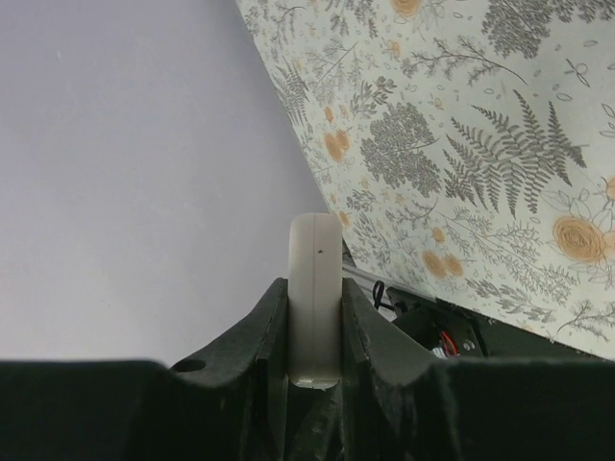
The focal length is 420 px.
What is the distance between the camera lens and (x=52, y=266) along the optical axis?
2.260 ft

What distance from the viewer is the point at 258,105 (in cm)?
78.3

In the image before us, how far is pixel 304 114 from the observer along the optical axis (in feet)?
2.08

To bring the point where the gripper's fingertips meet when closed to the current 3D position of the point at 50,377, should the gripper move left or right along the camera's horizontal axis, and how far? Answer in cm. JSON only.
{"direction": "left", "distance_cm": 2.4}

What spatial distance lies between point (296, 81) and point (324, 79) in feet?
0.28

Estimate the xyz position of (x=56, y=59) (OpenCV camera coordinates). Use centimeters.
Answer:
(-39.7, -27.1, 66.5)

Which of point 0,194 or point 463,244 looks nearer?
point 463,244

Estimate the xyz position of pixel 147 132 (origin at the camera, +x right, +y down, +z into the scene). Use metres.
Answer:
(-0.274, -0.169, 0.721)

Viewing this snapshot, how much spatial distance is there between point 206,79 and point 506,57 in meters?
0.58

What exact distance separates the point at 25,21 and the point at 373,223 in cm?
61.5

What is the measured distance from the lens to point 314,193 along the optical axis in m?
0.84

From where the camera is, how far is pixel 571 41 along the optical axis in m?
0.24

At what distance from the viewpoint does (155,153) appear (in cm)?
72.8

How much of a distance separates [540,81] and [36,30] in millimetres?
723

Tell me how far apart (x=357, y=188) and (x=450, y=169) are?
0.21 metres

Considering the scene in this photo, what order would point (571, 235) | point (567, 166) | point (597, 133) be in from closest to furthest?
point (597, 133)
point (567, 166)
point (571, 235)

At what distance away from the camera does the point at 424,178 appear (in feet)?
1.43

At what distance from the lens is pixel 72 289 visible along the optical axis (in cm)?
70.2

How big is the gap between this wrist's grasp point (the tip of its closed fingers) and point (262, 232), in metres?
0.66

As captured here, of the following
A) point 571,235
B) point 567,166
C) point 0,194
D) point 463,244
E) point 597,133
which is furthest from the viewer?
point 0,194

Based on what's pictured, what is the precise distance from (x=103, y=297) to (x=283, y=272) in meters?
0.33

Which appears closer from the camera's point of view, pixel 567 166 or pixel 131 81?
pixel 567 166

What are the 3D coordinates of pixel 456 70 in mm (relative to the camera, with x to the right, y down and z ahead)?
(118, -126, 325)

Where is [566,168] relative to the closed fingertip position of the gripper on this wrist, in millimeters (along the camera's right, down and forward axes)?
(176, -63, 132)

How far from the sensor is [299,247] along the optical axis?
0.448 feet

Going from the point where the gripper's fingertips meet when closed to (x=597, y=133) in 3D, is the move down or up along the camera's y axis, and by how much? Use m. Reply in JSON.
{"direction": "up", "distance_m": 0.080}

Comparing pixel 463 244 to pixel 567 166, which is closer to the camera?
pixel 567 166
